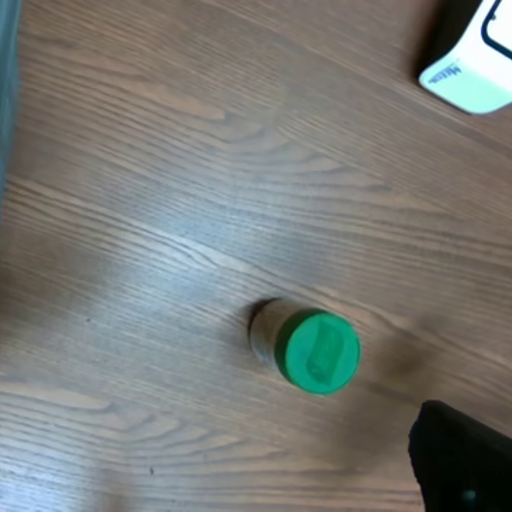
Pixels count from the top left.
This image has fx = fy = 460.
Does the green-lidded jar lie left or right of the jaws?

right

Along the approach vector, what's the offset from the TCP to the green-lidded jar (centimetres)? Leave out the unit.

22.4

